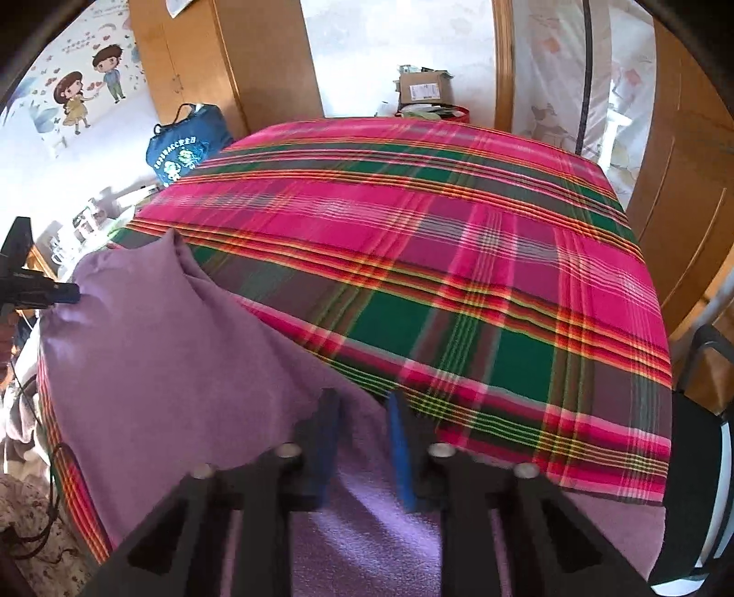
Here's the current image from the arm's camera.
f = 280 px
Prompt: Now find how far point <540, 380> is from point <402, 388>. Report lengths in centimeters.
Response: 7.4 cm

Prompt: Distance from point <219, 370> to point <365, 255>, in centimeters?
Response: 12.4 cm

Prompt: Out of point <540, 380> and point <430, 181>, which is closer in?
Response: Point <540, 380>

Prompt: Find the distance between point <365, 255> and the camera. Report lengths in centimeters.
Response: 19.7 cm

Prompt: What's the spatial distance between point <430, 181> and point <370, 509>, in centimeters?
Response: 28.1 cm

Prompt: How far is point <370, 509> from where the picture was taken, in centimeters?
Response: 9.1 cm

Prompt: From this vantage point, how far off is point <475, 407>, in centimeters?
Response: 12.4 cm

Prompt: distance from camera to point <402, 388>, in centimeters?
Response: 13.5 cm

